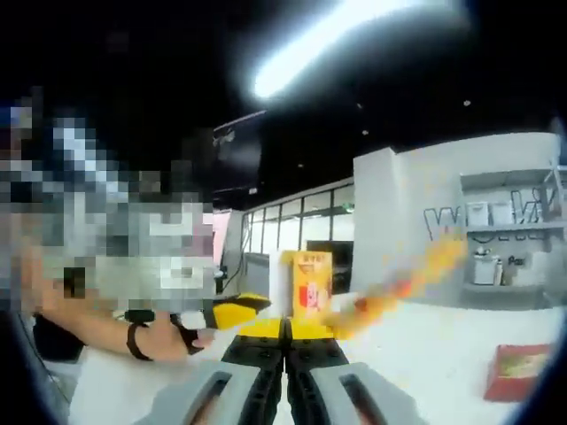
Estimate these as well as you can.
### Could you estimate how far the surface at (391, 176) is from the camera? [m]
2.375 m.

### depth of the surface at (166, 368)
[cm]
22.1 cm.

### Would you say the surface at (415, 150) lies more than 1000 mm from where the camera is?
Yes.

